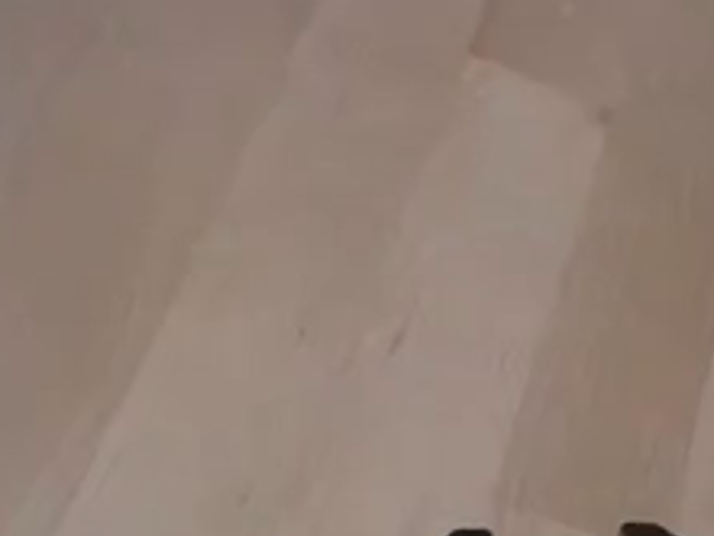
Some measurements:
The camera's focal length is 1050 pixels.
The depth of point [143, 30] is 323 mm.
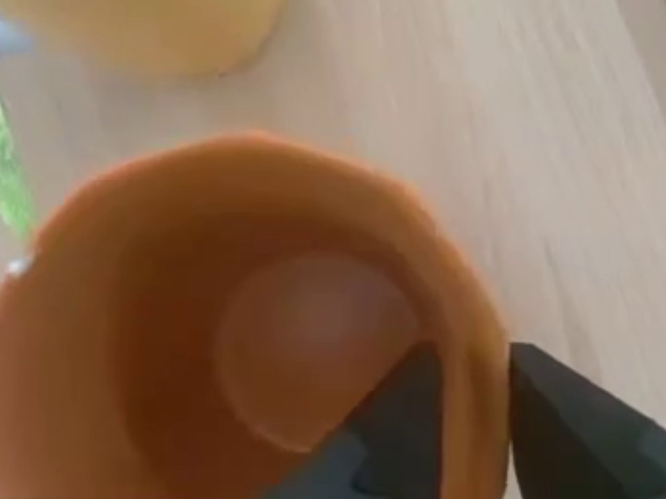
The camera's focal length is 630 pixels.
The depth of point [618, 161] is 210 mm.
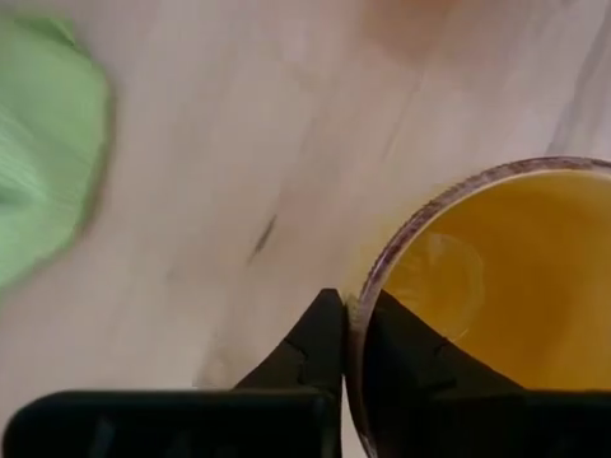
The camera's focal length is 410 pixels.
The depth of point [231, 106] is 218 mm.
